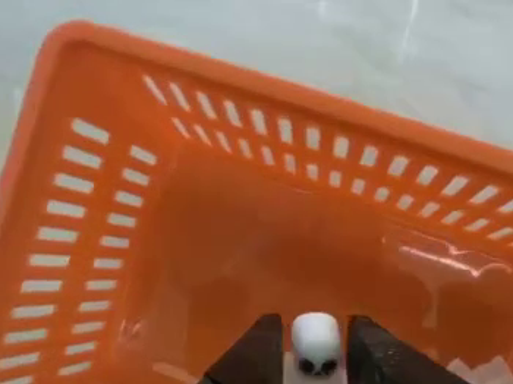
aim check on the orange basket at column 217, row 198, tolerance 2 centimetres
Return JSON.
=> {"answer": false}
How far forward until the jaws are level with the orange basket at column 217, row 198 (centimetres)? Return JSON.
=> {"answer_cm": 6.0}
